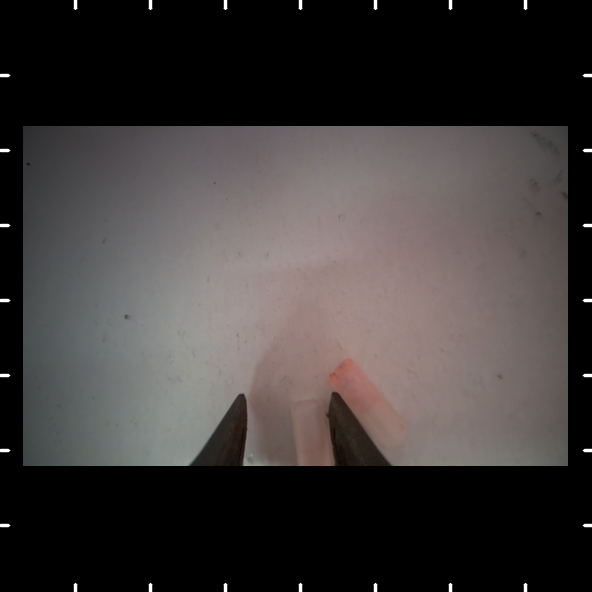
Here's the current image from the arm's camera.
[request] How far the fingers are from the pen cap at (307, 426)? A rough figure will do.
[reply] Approximately 2 cm.
